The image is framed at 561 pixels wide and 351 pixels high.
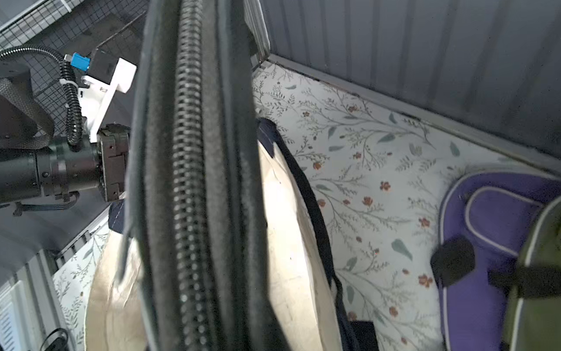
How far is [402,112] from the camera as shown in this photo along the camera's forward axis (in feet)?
2.068

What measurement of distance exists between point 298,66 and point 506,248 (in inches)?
20.44

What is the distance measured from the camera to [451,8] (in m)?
0.467

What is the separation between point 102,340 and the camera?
28.9cm

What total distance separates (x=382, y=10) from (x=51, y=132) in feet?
1.788

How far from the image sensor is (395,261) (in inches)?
19.57

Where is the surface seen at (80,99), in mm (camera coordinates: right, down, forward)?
(-211, -74, 269)

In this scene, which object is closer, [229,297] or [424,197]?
[229,297]

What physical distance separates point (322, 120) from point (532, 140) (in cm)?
32.7

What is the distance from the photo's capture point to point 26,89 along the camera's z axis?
20.5cm

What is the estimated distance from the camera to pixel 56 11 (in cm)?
41.3

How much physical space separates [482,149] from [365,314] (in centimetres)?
32.6

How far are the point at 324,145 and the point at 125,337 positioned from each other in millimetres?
460

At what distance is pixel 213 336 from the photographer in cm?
5.8

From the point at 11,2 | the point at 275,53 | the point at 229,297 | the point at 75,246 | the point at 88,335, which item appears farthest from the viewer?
the point at 275,53

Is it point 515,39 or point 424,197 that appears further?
point 424,197

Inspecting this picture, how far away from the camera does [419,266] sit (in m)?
0.489

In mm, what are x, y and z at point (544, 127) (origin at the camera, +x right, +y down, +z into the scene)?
(384, -72, 520)

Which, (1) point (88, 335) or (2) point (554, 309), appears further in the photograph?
(2) point (554, 309)

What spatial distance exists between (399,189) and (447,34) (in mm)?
242

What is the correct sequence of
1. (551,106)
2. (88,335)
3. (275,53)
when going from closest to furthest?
(88,335) < (551,106) < (275,53)

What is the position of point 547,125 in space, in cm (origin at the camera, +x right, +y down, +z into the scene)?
(38.6, -7.5, 51.6)

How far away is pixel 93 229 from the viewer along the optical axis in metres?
0.629
